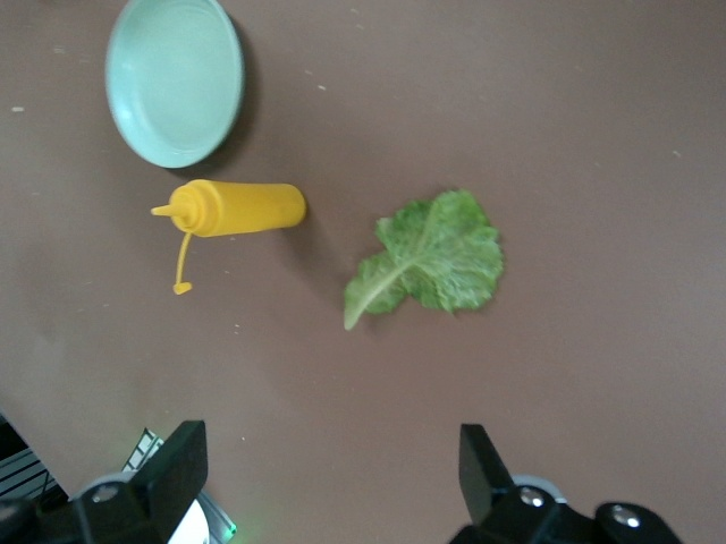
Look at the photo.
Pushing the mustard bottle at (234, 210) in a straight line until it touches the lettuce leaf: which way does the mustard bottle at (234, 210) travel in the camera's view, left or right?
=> right
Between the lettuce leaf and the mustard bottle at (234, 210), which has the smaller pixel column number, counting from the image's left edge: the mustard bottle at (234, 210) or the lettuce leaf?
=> the mustard bottle
